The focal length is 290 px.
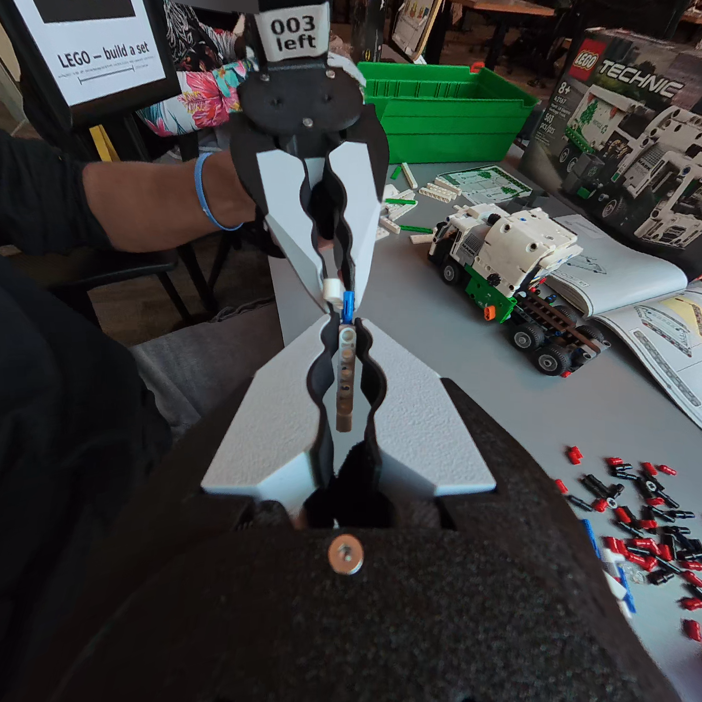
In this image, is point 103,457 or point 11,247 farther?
point 11,247

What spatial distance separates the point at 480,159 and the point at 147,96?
23.23 inches

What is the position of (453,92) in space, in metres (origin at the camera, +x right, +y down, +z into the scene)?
(0.225, -0.565, 0.644)

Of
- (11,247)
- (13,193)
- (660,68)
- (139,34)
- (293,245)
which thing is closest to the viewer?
(293,245)

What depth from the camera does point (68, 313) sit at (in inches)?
12.30

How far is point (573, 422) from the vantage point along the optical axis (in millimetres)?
273

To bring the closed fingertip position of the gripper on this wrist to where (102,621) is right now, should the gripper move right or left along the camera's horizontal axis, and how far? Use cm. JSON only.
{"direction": "left", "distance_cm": 3.8}

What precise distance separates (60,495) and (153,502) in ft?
0.920

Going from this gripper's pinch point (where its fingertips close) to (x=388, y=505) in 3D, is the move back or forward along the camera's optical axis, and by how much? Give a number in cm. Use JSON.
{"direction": "forward", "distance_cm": 5.7}

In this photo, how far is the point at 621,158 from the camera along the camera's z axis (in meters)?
0.430

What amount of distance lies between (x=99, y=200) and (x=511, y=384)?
45.6cm

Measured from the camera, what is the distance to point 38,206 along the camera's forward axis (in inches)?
11.44

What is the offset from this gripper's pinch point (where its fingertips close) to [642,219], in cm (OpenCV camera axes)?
(42.2, -17.4, 27.2)

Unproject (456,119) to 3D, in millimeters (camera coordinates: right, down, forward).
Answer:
(182, -401, 509)

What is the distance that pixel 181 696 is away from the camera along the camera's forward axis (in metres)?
0.037

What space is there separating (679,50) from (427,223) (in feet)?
1.121

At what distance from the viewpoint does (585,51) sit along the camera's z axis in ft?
1.435

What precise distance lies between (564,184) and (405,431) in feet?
2.096

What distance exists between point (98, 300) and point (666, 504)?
5.567 feet

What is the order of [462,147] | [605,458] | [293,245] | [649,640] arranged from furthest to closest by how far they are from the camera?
[462,147], [605,458], [649,640], [293,245]

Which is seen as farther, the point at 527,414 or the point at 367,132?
the point at 527,414

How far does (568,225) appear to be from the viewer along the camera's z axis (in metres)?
0.467

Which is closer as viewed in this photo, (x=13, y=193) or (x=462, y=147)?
(x=13, y=193)

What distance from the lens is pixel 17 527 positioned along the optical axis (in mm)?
220

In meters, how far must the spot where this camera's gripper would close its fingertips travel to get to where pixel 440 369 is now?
0.174

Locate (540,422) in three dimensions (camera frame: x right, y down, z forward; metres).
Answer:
(0.174, 0.066, 0.270)

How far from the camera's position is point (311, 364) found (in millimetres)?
100
